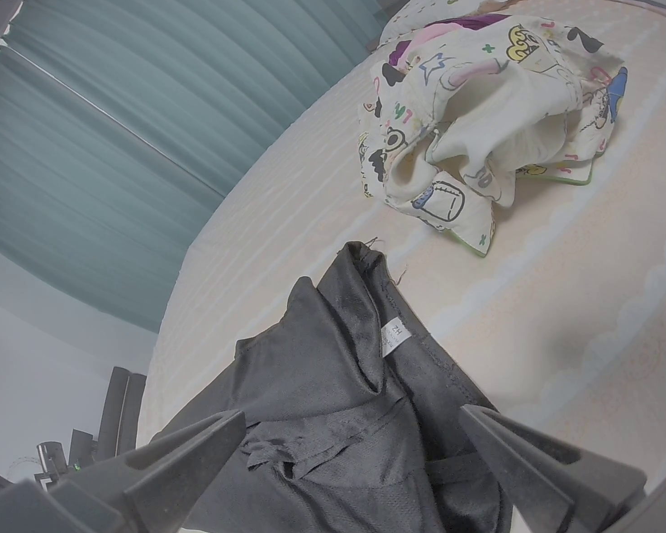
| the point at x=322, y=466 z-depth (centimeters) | 12 |
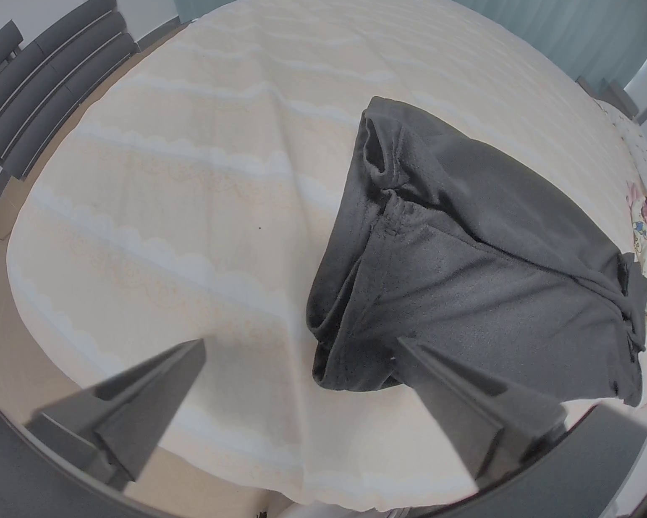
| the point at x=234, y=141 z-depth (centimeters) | 13 |
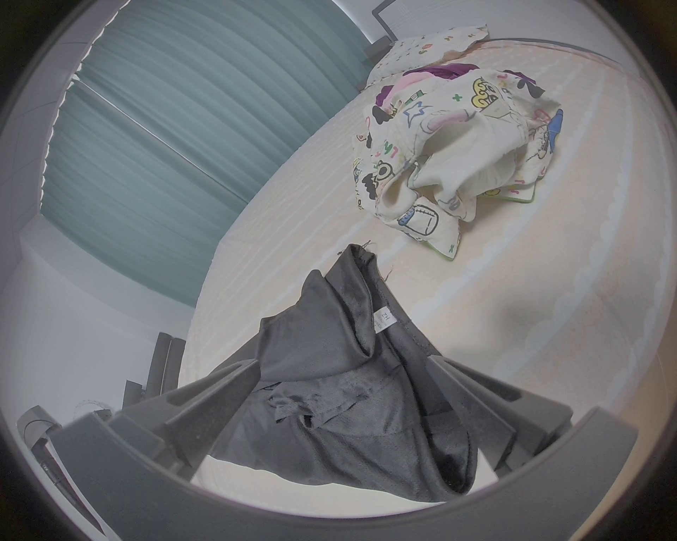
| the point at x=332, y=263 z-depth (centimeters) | 25 |
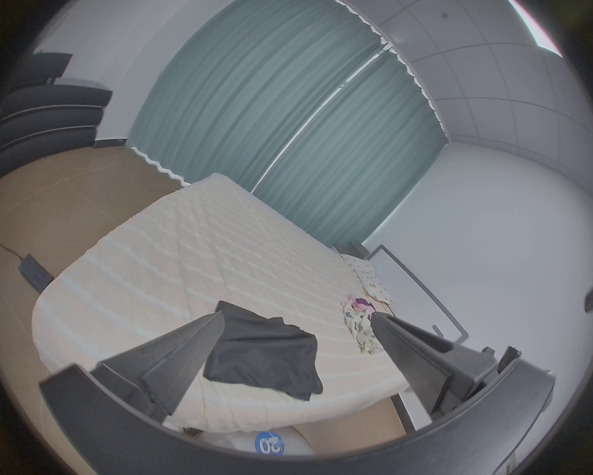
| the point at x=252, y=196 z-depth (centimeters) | 136 |
